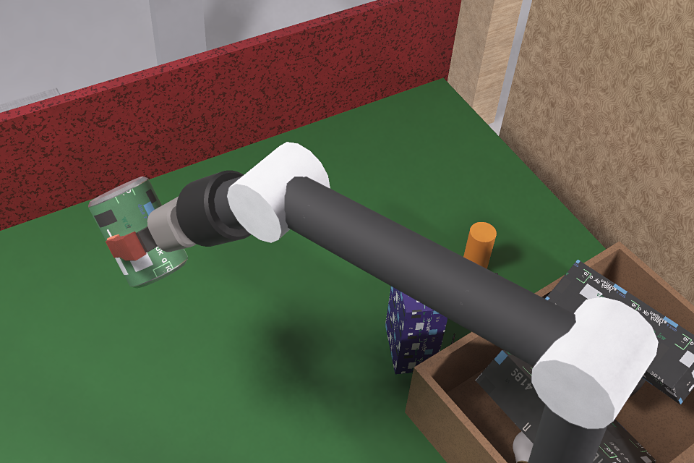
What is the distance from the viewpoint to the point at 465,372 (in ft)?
4.30

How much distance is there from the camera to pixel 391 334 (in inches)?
52.94

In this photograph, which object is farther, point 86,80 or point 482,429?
point 86,80

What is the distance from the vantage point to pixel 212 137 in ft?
5.17

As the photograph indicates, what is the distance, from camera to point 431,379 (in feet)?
3.93

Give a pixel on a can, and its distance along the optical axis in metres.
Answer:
[131, 216], 0.997 metres

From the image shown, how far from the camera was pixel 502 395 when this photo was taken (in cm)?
117.0

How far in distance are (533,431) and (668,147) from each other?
2.291 ft

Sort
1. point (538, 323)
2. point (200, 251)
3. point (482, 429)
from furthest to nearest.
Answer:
point (200, 251) → point (482, 429) → point (538, 323)

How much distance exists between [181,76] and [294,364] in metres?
0.49

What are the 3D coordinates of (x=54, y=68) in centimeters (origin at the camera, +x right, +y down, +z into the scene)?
(-87.2, -48.6, 269.9)

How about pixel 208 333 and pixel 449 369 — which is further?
pixel 208 333

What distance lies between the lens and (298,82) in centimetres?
159.0

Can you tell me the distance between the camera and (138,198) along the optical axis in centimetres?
100.1

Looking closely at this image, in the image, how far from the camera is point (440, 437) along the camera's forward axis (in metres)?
1.23

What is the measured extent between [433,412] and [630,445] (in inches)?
10.34

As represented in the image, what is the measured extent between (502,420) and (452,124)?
0.62 meters

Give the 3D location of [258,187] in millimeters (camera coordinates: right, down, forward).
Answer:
(-79, -39, 807)
